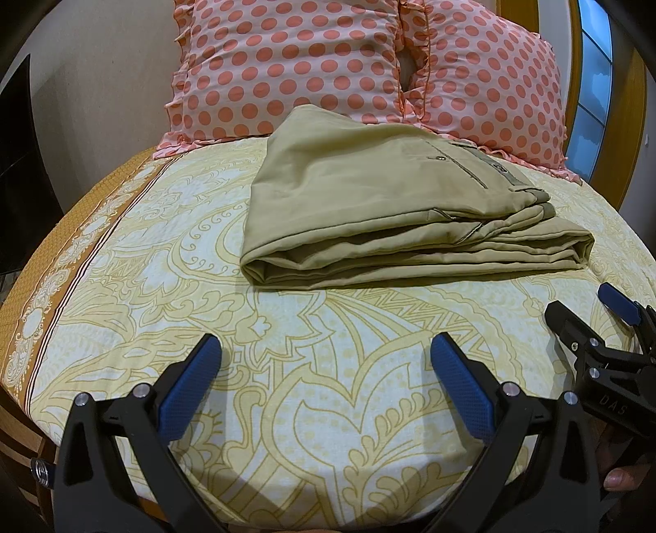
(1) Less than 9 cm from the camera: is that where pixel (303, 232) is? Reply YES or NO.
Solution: NO
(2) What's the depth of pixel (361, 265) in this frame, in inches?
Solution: 5.6
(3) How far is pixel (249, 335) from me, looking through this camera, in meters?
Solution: 0.119
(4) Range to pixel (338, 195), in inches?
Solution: 6.8
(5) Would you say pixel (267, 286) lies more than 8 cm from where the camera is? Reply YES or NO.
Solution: YES
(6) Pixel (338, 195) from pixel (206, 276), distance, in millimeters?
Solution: 106
